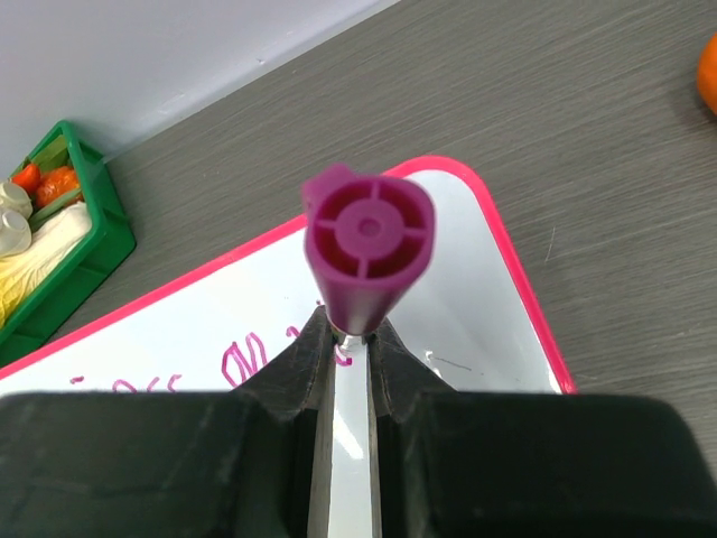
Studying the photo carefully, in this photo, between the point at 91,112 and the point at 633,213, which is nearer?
the point at 633,213

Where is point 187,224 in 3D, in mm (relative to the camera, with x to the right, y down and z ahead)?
(-198, -50, 504)

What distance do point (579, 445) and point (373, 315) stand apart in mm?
41

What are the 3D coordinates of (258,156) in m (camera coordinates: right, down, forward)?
(-0.113, -0.124, 0.485)

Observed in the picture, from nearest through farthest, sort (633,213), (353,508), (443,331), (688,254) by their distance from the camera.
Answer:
(443,331)
(353,508)
(688,254)
(633,213)

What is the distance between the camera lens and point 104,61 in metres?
0.531

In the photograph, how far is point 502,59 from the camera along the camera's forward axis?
38.3cm

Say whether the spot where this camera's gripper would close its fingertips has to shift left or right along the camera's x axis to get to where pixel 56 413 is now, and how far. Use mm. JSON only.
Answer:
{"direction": "left", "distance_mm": 21}

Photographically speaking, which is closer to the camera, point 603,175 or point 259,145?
point 603,175

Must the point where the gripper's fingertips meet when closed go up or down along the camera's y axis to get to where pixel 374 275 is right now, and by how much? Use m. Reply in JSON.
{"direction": "up", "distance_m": 0.017}

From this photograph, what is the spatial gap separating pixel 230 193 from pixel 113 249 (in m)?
0.159

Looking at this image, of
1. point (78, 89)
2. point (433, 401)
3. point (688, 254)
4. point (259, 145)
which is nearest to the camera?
point (433, 401)

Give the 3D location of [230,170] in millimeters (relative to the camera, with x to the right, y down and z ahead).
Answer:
(-148, -111, 499)

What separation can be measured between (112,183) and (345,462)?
551mm

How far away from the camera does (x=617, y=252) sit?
296 millimetres

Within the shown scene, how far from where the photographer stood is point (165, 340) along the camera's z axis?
0.222 m

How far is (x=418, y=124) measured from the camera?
40.2 cm

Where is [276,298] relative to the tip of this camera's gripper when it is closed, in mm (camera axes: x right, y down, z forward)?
(-36, -4, 55)

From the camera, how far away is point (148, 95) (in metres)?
0.587

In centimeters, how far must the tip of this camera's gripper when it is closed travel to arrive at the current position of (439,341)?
5.4

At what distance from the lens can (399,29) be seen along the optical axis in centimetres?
45.1

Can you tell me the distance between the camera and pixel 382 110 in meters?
0.426

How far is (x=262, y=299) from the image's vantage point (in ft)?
0.674

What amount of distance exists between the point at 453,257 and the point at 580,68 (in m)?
0.268

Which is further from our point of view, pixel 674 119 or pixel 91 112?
pixel 91 112

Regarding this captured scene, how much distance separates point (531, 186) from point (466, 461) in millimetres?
338
